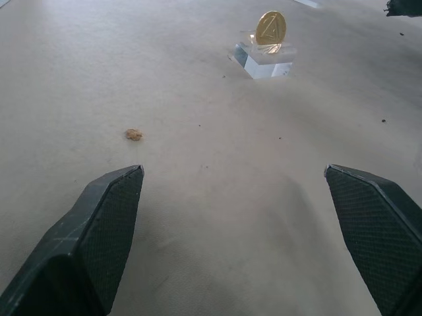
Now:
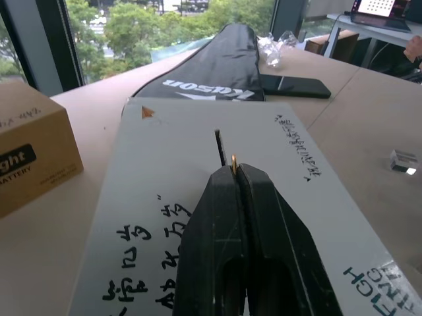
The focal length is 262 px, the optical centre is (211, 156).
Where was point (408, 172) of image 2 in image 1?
out of view
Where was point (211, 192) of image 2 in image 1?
on the gripper
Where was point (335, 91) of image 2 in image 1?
out of view
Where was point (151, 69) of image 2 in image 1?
out of view
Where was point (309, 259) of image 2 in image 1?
on the gripper
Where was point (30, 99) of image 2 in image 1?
out of view
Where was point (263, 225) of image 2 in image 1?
on the gripper
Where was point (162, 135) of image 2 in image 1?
out of view
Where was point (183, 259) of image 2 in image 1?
on the gripper
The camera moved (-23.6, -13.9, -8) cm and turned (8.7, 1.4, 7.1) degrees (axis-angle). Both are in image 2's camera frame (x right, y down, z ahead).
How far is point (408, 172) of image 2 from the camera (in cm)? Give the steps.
Match in image 1: out of view, so can't triangulate
Depth ≈ 31.2 cm
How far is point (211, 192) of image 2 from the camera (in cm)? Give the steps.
Match in image 1: it moves with the camera, so can't triangulate
Depth ≈ 7.8 cm
